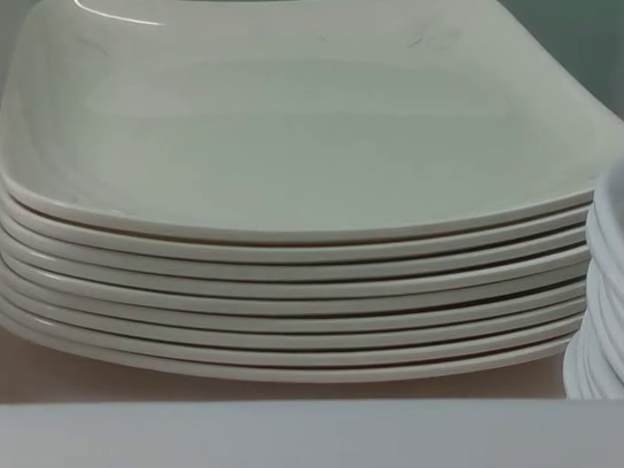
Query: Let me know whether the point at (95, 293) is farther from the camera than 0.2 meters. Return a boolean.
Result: True
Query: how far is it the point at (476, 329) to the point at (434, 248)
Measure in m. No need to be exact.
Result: 0.04
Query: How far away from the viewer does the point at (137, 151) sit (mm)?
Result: 488
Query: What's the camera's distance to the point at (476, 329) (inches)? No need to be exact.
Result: 14
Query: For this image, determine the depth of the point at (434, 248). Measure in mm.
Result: 340
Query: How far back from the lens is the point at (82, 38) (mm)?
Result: 543
